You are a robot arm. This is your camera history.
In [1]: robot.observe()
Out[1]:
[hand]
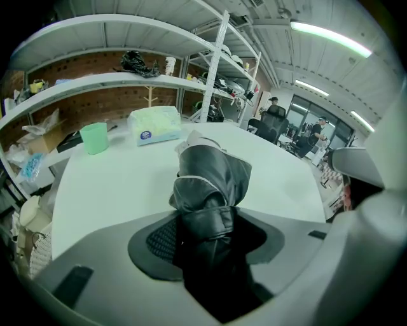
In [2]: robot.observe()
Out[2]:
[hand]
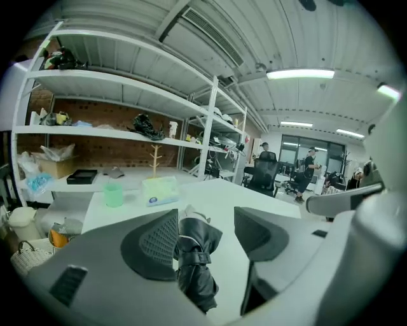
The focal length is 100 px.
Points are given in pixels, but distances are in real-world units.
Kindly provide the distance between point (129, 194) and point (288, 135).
6.263 m
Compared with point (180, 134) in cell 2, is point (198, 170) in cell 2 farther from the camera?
no
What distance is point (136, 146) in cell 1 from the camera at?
0.211 m
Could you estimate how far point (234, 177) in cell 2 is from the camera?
1.991 m
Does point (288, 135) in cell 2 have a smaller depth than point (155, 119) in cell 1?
no
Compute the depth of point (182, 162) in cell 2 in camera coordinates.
1.687 m
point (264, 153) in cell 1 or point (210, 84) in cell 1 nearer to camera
point (264, 153) in cell 1
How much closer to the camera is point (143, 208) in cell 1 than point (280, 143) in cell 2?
4.170 m
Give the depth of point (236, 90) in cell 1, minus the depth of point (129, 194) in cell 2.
0.926 m
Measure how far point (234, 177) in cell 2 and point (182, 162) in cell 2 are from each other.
1.127 m
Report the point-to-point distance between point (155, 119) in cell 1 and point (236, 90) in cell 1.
1.546 m
